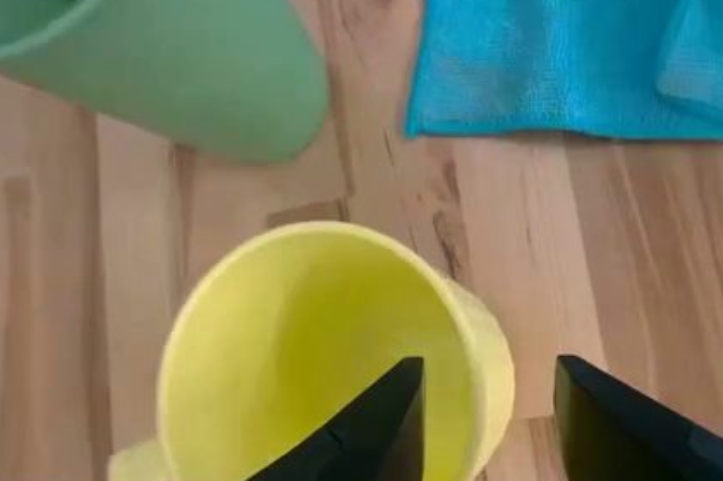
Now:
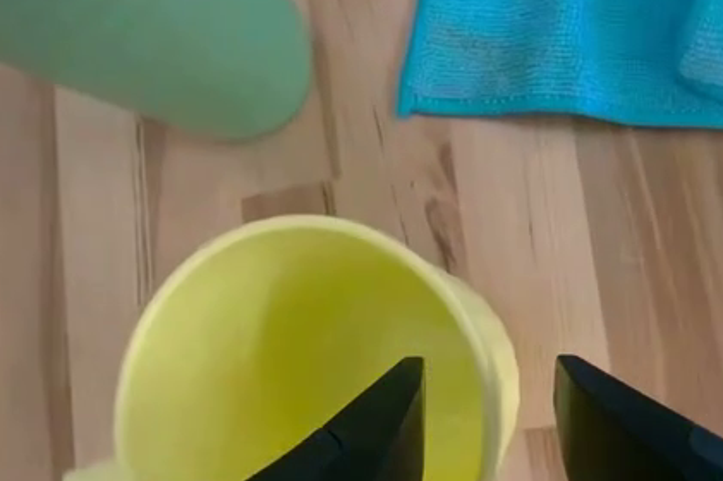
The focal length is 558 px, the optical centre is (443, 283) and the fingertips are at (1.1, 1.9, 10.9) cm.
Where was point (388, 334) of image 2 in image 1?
[398, 332]
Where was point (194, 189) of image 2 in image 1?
[223, 208]
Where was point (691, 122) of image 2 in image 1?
[671, 134]
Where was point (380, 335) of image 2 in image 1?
[390, 333]
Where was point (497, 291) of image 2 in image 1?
[496, 293]
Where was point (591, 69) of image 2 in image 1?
[578, 89]
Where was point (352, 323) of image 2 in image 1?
[367, 324]
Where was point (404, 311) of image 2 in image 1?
[411, 312]
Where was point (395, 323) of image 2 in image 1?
[404, 323]
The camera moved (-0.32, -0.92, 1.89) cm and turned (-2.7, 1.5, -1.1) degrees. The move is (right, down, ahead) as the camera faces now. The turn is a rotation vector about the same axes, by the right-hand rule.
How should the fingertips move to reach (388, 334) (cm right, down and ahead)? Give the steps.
Match in image 1: (398, 332)
Lens distortion: small
Without the rotation = (398, 332) rotated by (2.7, -1.5, 1.1) degrees = (383, 305)
Parallax in y = 305 - 334 = -29 px
Pixels from centre = 305 - 283 = 22 px
Depth = (focal length · move down - pixels from centre · move ahead) / parallax = (558 · (-0.92) - 22 · 1.89) / (-29) = (-513.36 - 41.58) / (-29) = -554.94 / (-29) = 19.1 cm
Right of the camera = (x - centre x) · depth / focal length = (388 - 443) · 19.1 / 558 = -1.9 cm
Down from the camera = (y - centre y) · depth / focal length = (334 - 283) · 19.1 / 558 = 1.7 cm
Offset = (right, down, depth) - fingertips = (-1.9, 1.7, 19.1) - (1.1, 1.9, 10.9) = (-3.0, -0.2, 8.2) cm
Between the fingers? no
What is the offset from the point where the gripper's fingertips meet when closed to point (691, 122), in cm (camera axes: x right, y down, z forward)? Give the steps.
Match in image 1: (671, 134)
Lens distortion: small
Without the rotation = (671, 134) rotated by (2.7, -1.5, 1.1) degrees = (660, 111)
Parallax in x = 660 - 691 = -31 px
Pixels from centre = 660 - 443 = 217 px
Depth = (focal length · move right - pixels from centre · move ahead) / parallax = (558 · (-0.32) - 217 · 1.89) / (-31) = (-178.56 - 410.13) / (-31) = -588.69 / (-31) = 19.0 cm
Right of the camera = (x - centre x) · depth / focal length = (691 - 443) · 19.0 / 558 = 8.4 cm
Down from the camera = (y - centre y) · depth / focal length = (122 - 283) · 19.0 / 558 = -5.5 cm
Offset = (right, down, depth) - fingertips = (8.4, -5.5, 19.0) - (1.1, 1.9, 10.9) = (7.3, -7.4, 8.1) cm
Between the fingers? no
